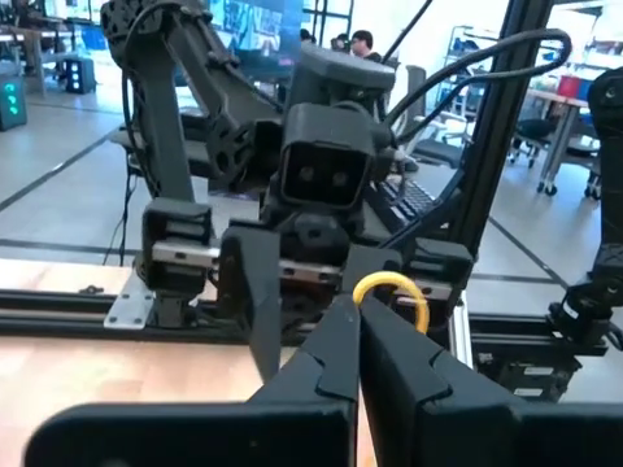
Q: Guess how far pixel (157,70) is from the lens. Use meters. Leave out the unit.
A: 0.467
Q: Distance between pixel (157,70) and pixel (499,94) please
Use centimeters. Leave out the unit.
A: 37.5
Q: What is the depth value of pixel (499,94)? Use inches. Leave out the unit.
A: 17.8
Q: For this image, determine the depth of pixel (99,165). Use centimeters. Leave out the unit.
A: 345.6
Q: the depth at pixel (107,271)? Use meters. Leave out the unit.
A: 0.680
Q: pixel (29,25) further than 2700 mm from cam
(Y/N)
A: Y
